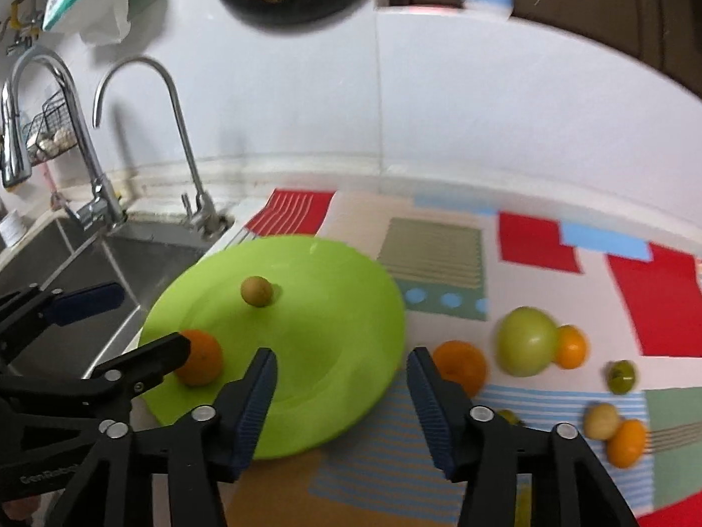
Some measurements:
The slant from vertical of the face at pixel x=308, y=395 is 67°.
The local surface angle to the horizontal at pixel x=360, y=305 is 18°.
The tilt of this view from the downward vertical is 50°.
